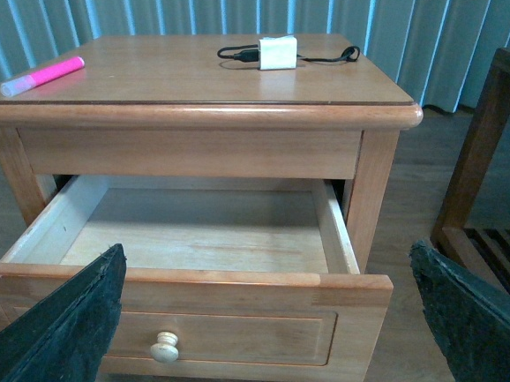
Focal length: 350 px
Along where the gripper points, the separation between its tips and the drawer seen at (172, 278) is 12.7 centimeters.
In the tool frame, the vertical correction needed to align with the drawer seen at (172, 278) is 14.4 centimeters down.
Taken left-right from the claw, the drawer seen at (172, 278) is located 5.8 centimeters to the left.
